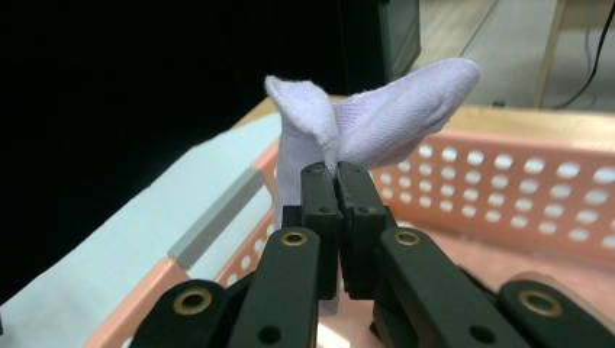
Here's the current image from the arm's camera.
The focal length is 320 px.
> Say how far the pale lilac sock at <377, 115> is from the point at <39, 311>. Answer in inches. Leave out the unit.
14.0
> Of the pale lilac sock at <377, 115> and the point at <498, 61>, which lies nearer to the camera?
pale lilac sock at <377, 115>
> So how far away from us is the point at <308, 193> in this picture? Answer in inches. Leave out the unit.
3.4
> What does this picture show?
A black robotic gripper holds a light purple sock-like cloth over a pink plastic basket.
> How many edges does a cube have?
Twelve
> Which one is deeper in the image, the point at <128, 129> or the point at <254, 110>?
point at <128, 129>
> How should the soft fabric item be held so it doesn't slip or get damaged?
Pinch it firmly, without tugging
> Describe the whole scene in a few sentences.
A black gripper is pinching a pale lilac piece of knitted fabric that looks like a sock. Behind and below it is a salmon-pink plastic basket with rows of round holes and a grey section on its rim. The basket rests near a pale blue surface, with a dark area at the upper left and a floor in the background.
